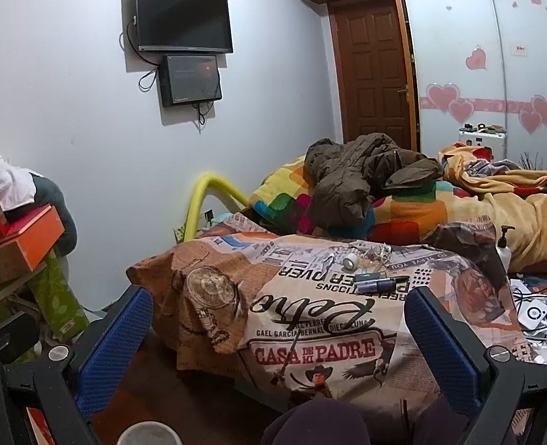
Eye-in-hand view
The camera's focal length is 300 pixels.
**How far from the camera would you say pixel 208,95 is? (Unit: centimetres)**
around 161.9 cm

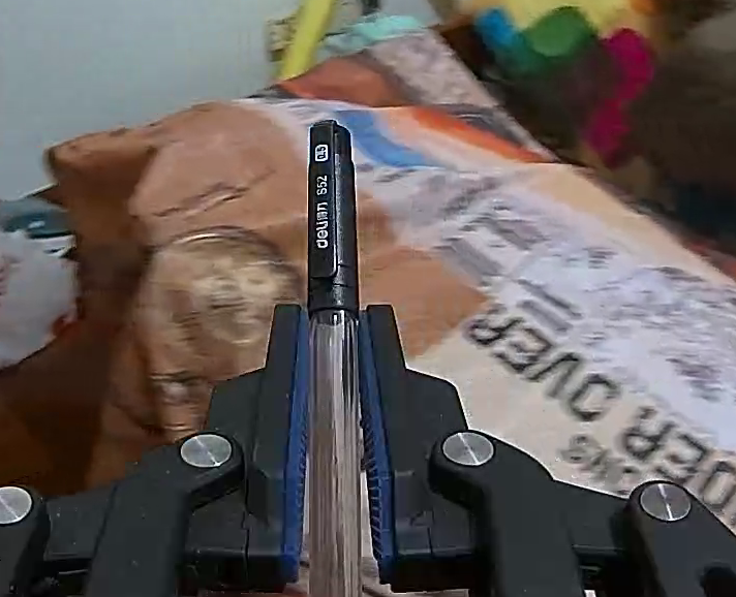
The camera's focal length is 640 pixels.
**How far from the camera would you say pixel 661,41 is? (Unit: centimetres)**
around 67.9 cm

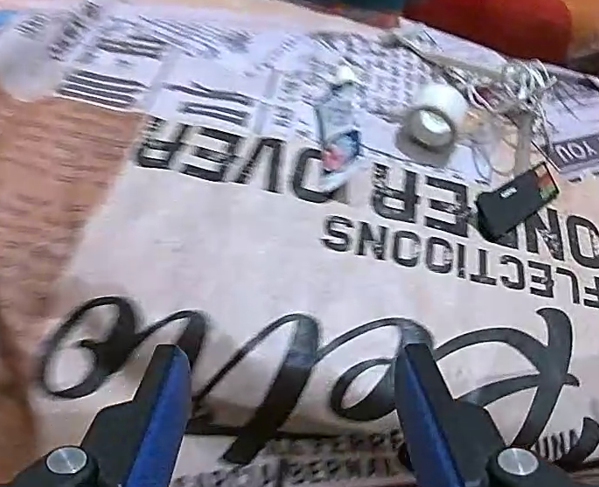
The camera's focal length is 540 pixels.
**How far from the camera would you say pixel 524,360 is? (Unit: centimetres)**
around 25.4 cm

